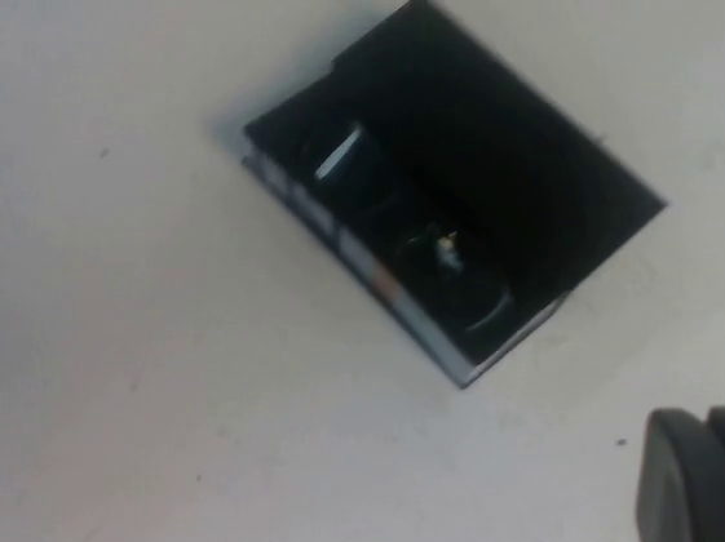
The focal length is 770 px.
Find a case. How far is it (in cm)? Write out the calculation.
Position in the image: (389, 294)
Edge pixels: (335, 58), (564, 297)
Size in the image = sqrt((564 - 335)**2 + (297 - 58)**2) = 331 px
Real size ~ 16.7 cm
Depth = focal length * real size / size in the image = 770 * 16.7 / 331 = 38.8 cm
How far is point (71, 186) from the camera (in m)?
0.394
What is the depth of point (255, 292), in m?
0.385
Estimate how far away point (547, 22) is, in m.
0.465
